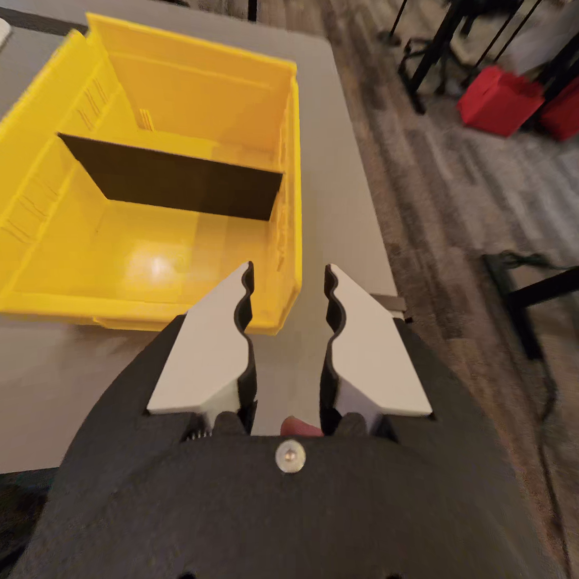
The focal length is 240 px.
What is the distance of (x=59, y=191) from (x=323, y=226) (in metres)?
0.269

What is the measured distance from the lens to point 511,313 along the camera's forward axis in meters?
1.223

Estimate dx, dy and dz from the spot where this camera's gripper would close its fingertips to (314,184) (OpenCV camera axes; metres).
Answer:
(0.036, -0.137, 0.198)

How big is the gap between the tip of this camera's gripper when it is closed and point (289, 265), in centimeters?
2.6

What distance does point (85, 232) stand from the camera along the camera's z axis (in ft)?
0.794

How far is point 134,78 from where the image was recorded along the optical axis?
28.0cm

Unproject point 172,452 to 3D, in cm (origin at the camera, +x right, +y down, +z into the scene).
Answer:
(-2.4, 3.4, 5.0)

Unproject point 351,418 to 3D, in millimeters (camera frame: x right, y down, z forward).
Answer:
(15, 31, 59)

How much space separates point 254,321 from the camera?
19.4cm

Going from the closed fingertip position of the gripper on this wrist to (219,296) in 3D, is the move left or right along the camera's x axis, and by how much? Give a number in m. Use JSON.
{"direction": "left", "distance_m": 0.030}

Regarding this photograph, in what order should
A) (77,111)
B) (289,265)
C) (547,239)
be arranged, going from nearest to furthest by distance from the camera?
(289,265)
(77,111)
(547,239)

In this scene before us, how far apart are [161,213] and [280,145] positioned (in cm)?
16.4

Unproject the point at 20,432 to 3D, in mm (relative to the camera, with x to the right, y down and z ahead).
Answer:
(-203, 108, 183)

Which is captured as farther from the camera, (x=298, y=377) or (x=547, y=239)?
(x=547, y=239)

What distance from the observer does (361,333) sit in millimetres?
85

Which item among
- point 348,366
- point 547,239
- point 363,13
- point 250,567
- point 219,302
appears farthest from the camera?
point 363,13

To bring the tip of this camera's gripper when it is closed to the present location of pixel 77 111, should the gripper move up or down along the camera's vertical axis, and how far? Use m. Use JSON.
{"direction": "up", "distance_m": 0.150}

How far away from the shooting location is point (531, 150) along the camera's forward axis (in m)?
1.961

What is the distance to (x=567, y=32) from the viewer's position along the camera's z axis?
195.5 cm

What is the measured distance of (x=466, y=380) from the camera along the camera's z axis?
1.044m

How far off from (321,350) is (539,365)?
1.484 m

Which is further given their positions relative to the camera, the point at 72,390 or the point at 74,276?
the point at 74,276

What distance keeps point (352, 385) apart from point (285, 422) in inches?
6.66

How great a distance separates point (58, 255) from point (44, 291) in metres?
0.034

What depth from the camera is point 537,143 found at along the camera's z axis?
6.643ft

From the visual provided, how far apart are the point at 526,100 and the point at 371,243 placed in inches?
95.99

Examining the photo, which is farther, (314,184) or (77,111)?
(314,184)
